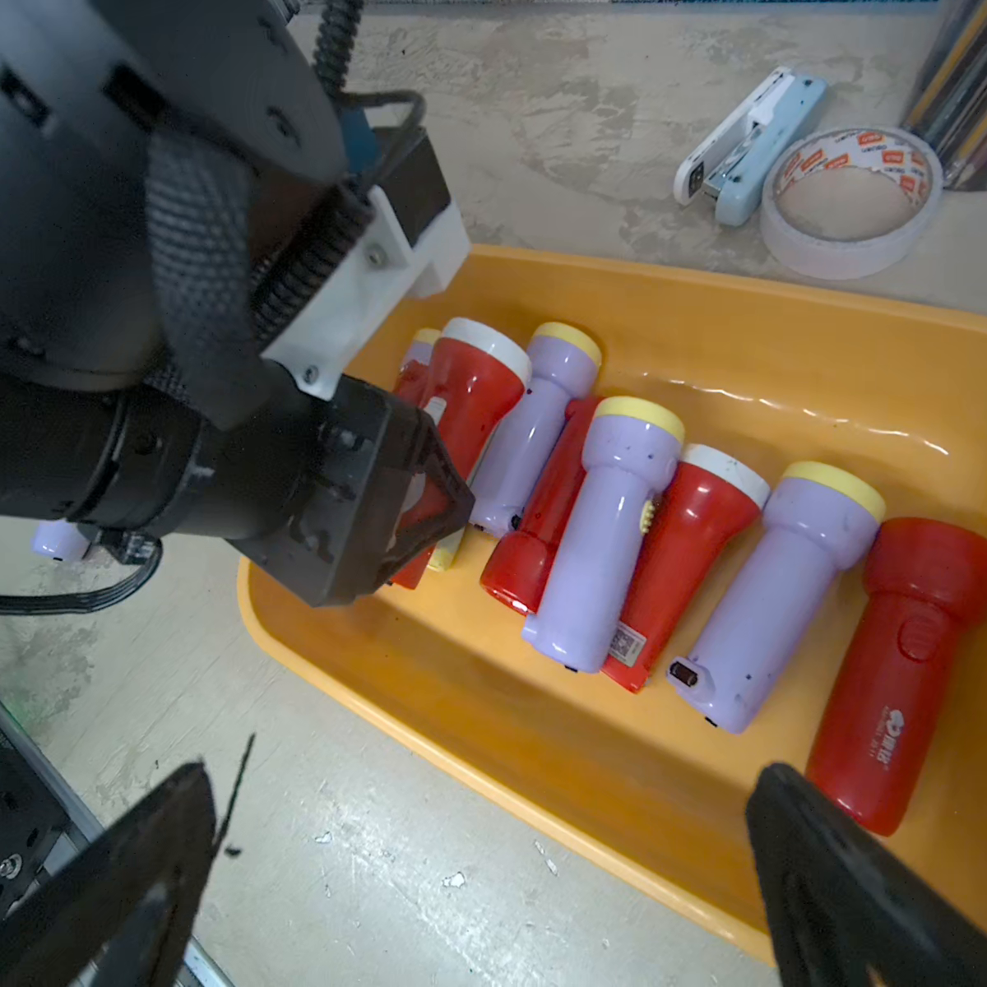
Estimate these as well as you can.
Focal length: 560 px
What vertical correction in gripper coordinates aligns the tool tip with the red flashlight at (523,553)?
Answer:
Move 72 mm down.
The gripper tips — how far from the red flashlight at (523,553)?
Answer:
About 202 mm from the red flashlight at (523,553).
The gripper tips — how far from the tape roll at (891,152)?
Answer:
About 420 mm from the tape roll at (891,152).
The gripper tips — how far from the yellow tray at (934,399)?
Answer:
About 290 mm from the yellow tray at (934,399).
